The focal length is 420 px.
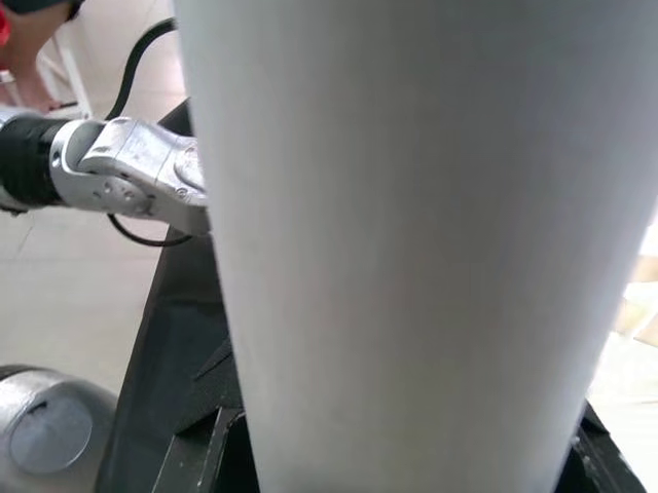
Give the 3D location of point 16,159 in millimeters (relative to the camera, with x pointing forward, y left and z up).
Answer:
(258, 195, 52)

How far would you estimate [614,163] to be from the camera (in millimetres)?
41

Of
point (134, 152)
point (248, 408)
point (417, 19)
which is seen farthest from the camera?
point (134, 152)

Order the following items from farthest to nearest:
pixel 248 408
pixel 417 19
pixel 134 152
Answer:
pixel 134 152 > pixel 248 408 > pixel 417 19

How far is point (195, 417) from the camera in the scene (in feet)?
0.22

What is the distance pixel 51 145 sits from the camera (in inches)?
9.94

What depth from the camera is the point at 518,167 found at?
4.0cm

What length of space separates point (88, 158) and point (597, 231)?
265 millimetres

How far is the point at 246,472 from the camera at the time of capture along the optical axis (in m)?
0.06

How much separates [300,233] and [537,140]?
0.083 ft

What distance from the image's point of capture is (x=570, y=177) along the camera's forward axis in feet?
0.13

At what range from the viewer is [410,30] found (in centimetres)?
3.6

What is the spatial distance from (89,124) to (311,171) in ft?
0.89

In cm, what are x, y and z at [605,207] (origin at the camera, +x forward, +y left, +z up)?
(4.3, -2.9, 0.4)

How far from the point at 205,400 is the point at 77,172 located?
9.15 inches

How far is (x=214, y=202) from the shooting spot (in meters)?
0.05

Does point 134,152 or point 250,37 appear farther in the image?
point 134,152

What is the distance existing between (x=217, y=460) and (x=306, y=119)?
50 millimetres

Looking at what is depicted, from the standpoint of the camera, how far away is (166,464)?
0.200 ft

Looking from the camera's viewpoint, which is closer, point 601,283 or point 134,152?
point 601,283

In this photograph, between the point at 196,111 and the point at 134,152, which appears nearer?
the point at 196,111

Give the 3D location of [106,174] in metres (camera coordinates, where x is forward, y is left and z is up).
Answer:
(0.243, 0.131, 0.040)
